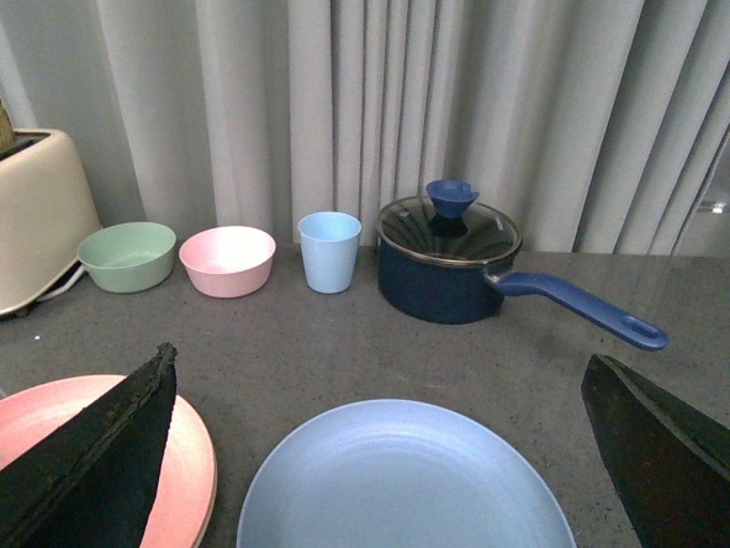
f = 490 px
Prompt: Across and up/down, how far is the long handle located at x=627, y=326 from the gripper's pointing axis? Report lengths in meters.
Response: Go 0.240 m right and 0.190 m down.

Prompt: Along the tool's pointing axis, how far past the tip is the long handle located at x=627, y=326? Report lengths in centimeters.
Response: 25.6 cm.

